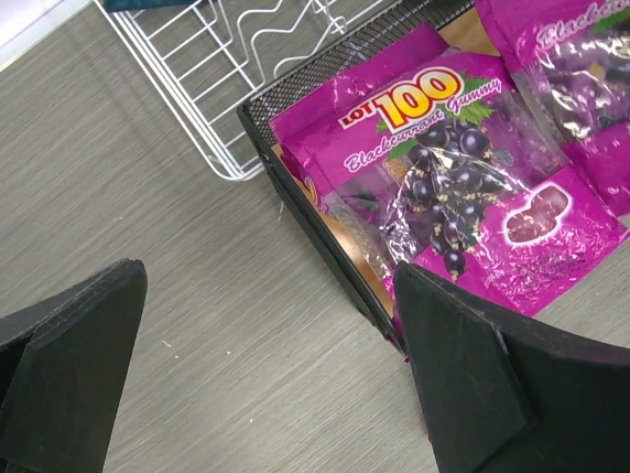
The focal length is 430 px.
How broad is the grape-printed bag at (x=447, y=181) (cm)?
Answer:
11.4
